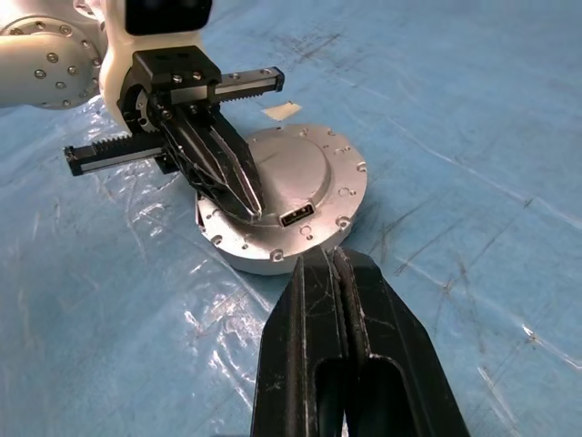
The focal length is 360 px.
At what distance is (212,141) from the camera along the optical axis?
0.170 meters

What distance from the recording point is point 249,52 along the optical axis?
1.256 ft

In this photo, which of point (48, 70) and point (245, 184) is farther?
point (48, 70)

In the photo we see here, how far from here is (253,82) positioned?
0.197 m

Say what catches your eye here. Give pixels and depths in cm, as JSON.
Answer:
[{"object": "motor housing", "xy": [288, 204], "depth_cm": 18.4}]

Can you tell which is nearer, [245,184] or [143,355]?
[245,184]

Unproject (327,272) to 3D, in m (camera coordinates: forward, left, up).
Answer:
(0.080, -0.009, -0.011)

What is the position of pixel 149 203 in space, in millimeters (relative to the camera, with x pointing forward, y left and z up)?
(264, 101, 13)

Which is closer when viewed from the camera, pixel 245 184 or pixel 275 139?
pixel 245 184

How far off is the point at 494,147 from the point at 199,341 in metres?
0.207

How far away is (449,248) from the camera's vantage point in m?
0.188

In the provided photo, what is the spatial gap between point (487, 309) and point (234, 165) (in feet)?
0.442

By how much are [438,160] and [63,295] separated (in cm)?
25.4

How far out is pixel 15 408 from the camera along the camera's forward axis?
189 millimetres

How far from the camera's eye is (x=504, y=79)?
10.06 inches

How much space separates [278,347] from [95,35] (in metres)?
0.224

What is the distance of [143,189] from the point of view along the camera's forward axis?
0.904ft

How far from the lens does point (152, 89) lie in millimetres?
168
